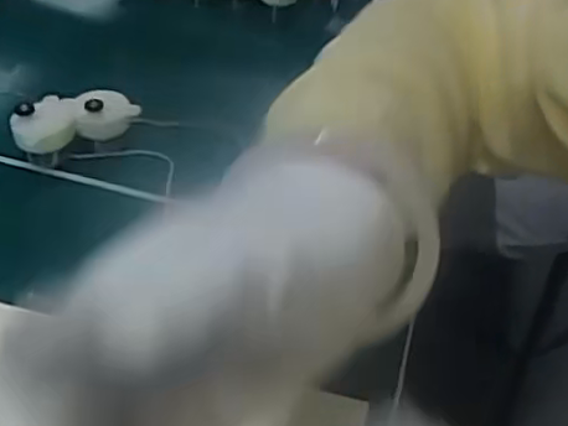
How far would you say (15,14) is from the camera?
57.9cm

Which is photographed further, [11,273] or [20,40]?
[20,40]

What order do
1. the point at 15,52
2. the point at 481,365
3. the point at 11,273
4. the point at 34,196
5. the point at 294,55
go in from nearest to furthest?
the point at 11,273 → the point at 34,196 → the point at 15,52 → the point at 294,55 → the point at 481,365

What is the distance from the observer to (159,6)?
58.6 cm

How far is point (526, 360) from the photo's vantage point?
1105 millimetres

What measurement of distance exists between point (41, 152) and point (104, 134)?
0.036 m

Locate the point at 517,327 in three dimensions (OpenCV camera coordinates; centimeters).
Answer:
(33.5, 16.5, 109.5)

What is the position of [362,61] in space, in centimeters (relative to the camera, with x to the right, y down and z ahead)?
(2.9, -5.7, 28.7)

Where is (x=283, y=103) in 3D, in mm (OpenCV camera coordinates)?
(0, -42, 291)

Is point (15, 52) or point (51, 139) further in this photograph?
point (15, 52)

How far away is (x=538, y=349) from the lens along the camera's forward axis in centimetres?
111.7

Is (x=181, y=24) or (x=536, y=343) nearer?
(x=181, y=24)

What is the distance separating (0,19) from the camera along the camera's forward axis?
564 millimetres

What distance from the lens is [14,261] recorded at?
0.359 metres

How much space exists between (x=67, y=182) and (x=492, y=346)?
0.831 m

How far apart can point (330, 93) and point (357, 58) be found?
2.8cm

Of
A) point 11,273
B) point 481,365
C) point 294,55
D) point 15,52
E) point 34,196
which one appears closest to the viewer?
point 11,273

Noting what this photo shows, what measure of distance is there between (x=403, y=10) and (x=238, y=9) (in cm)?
27.3

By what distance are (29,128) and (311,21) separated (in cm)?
27.9

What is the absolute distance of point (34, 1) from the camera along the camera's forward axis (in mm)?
602

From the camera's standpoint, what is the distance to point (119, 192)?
40.7 centimetres

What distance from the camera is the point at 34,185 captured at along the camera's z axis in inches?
16.05

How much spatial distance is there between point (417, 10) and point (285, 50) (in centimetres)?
26.3
